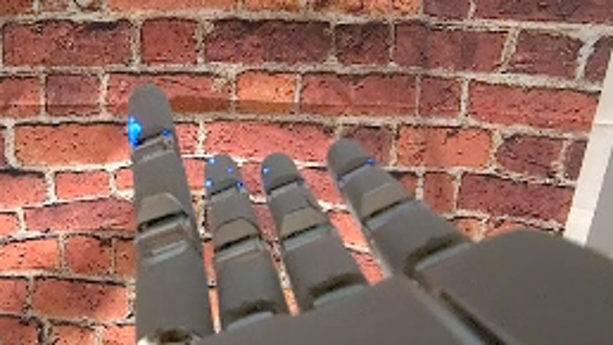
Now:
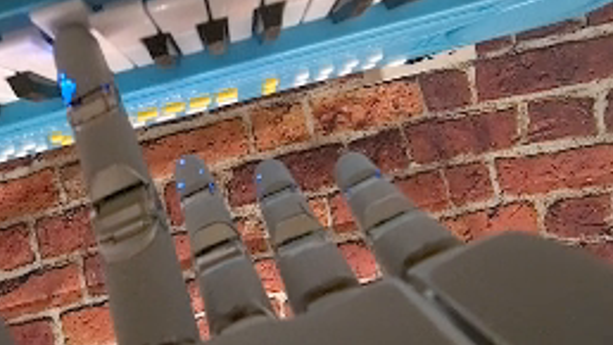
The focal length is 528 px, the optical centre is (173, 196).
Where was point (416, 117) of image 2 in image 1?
[410, 17]
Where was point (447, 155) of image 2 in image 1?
[428, 65]
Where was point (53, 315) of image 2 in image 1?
[7, 124]
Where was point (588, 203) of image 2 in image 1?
[541, 144]
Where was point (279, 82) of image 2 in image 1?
out of view
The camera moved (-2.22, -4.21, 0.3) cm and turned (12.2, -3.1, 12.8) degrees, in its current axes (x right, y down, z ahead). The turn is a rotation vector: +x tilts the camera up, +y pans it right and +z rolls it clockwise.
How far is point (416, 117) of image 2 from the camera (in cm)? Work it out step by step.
In image 1: (410, 17)
Lens distortion: small, but non-square pixels can throw off triangulation
Depth by eye: about 80.6 cm
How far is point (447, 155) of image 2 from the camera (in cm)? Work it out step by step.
In image 1: (428, 65)
Lens distortion: small, but non-square pixels can throw off triangulation
Depth by eye: about 80.5 cm
